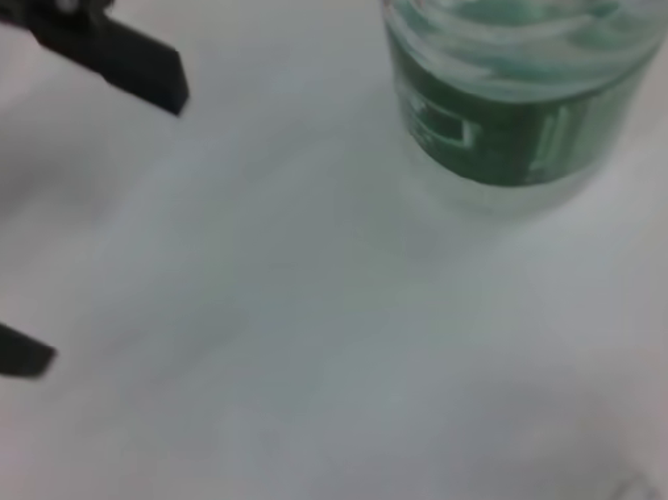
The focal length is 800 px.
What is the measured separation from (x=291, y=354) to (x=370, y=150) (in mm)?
64

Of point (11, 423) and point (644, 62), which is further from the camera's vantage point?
point (11, 423)

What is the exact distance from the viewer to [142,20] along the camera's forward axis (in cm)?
25.7

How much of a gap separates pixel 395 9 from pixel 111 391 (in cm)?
14.2

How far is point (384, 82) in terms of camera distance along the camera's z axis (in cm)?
23.9

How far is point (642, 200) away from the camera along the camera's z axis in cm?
22.0

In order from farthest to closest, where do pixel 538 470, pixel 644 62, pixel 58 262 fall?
pixel 58 262
pixel 538 470
pixel 644 62

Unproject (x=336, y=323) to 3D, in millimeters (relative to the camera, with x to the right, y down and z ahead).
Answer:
(1, 21, 224)

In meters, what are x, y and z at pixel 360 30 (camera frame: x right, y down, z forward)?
(0.008, -0.067, 0.245)

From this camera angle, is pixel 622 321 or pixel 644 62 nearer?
pixel 644 62

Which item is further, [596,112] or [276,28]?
[276,28]

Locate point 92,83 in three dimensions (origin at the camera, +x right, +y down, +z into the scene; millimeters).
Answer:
(-77, -53, 254)

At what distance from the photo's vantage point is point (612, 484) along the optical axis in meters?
0.20

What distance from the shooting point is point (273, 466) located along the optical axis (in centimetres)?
21.8

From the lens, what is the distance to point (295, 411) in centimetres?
22.0

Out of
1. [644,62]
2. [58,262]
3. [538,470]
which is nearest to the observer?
[644,62]

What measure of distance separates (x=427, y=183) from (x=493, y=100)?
81 mm

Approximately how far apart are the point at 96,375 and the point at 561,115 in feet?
0.49

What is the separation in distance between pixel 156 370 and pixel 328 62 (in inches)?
4.15

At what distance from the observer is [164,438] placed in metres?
0.22

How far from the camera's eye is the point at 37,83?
0.26m

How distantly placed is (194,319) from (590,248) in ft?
0.37

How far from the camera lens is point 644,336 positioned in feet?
0.69
